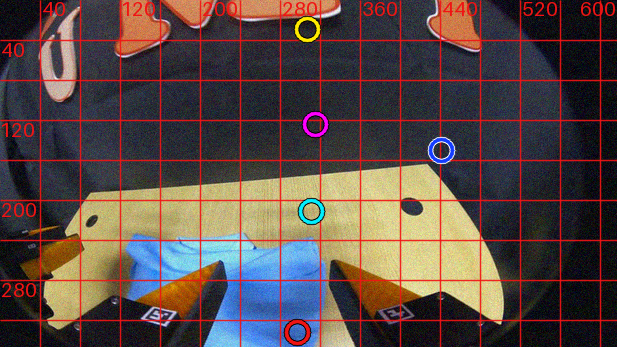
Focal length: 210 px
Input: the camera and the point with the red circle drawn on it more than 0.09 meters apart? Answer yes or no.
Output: Yes.
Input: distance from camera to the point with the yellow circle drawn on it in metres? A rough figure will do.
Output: The camera is 0.22 meters from the point with the yellow circle drawn on it.
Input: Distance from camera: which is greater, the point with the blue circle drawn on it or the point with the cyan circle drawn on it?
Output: The point with the blue circle drawn on it is the more distant one.
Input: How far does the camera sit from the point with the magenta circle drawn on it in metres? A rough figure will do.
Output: The point with the magenta circle drawn on it sits about 0.35 meters away.
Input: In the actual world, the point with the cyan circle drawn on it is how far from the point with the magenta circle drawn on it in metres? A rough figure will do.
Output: ~0.18 meters
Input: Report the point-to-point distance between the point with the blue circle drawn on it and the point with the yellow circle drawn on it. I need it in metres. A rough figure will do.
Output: It comes to 0.42 meters.
